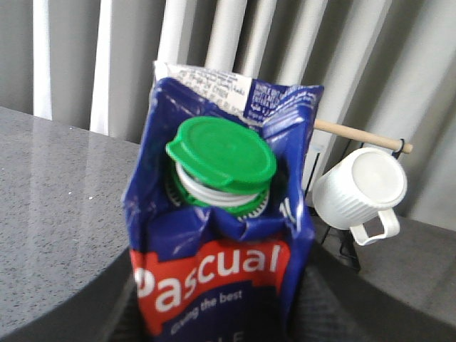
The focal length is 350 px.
Do you know how wide the cup at (x=361, y=189) is?
Around 0.111m
Is the round green cap at (x=225, y=154) or the cup at (x=361, y=189) the nearer one?
The round green cap
